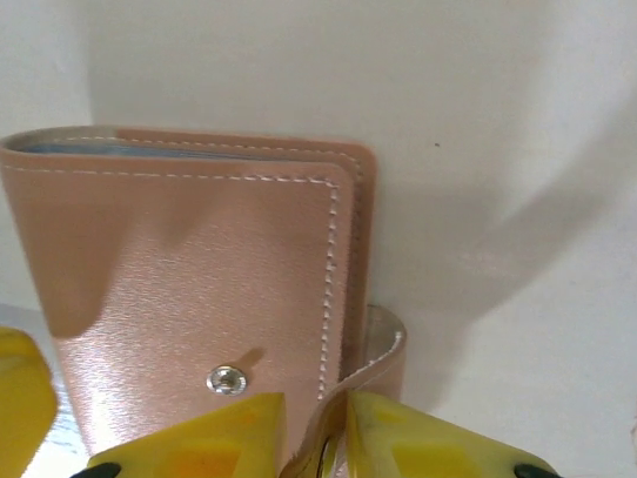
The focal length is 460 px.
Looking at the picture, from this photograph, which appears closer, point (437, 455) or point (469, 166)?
point (437, 455)

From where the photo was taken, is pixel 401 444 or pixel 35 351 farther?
pixel 35 351

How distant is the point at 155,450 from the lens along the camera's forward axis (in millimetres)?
66

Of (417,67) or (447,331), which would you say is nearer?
(417,67)

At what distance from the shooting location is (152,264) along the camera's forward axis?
0.309 feet

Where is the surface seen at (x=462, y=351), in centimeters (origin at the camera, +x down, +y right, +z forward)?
(2.8, 3.6, 11.5)

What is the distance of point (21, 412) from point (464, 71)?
10.5 centimetres

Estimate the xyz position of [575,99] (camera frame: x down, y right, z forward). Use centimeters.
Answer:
(-2.6, 4.8, 8.8)

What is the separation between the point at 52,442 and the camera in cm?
15.5

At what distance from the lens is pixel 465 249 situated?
10.3cm

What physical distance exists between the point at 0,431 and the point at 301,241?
0.06 m

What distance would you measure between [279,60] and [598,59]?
5.9 centimetres

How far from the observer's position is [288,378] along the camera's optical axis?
0.11m

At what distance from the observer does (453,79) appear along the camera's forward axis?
0.294 feet

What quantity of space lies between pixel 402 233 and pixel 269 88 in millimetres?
42

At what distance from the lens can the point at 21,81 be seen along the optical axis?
102 millimetres

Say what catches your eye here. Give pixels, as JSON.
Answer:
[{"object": "blue-grey strip", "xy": [114, 148]}]

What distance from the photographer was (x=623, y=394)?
11.3cm
